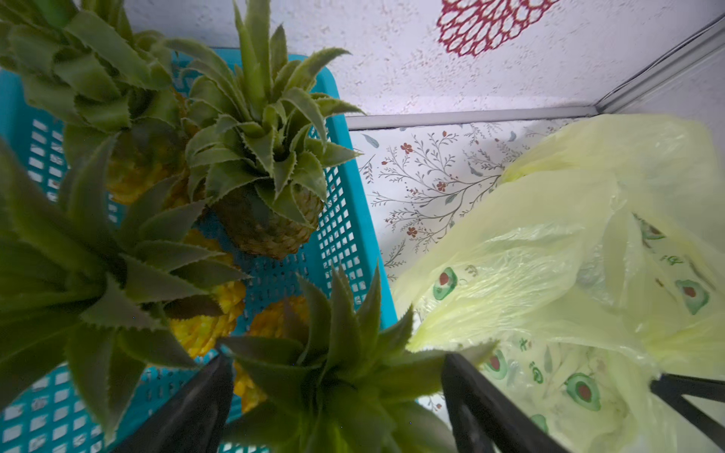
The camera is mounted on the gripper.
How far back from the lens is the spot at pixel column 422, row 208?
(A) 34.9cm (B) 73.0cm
(A) 34.9cm
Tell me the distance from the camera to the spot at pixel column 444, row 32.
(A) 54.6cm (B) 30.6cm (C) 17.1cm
(B) 30.6cm
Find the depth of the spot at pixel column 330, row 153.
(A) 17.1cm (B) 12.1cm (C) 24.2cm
(A) 17.1cm
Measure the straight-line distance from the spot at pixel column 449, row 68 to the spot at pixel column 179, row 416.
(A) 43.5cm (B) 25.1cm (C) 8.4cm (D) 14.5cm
(A) 43.5cm
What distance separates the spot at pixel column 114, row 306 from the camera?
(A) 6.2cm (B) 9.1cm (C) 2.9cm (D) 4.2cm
(B) 9.1cm
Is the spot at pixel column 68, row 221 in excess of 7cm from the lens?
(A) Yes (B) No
(A) Yes
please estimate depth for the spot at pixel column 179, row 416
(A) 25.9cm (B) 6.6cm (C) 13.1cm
(B) 6.6cm
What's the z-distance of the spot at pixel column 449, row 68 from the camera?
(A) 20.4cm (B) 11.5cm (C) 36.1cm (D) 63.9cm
(C) 36.1cm
